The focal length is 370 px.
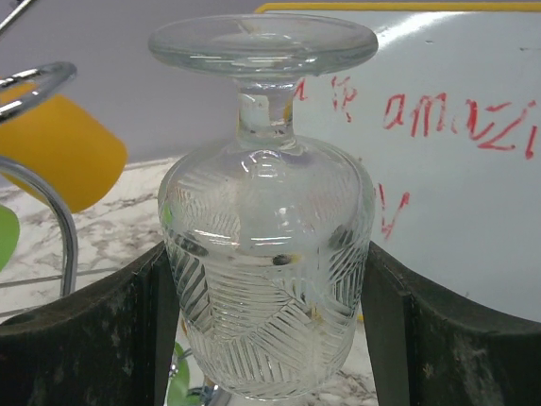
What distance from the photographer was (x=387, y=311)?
0.348 ft

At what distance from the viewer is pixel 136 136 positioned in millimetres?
613

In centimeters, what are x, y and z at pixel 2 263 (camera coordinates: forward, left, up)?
(28.0, 20.0, -4.5)

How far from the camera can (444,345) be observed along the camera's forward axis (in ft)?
0.222

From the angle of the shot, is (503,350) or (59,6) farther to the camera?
(59,6)

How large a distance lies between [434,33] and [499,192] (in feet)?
0.432

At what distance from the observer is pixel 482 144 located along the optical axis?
274mm

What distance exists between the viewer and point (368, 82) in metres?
0.311

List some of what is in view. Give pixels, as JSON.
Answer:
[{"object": "inverted glass", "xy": [262, 246]}]

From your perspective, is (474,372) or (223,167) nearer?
(474,372)

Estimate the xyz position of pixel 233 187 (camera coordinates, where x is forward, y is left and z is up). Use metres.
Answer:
(0.100, 0.010, 0.004)

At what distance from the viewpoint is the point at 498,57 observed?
25.9cm

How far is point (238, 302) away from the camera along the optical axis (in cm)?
10.2

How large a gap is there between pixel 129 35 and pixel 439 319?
0.529m

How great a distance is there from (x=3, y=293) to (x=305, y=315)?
1.833ft

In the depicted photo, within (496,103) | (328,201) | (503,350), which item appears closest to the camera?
(503,350)

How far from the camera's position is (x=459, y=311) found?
7.6 centimetres

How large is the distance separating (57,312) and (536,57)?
311mm
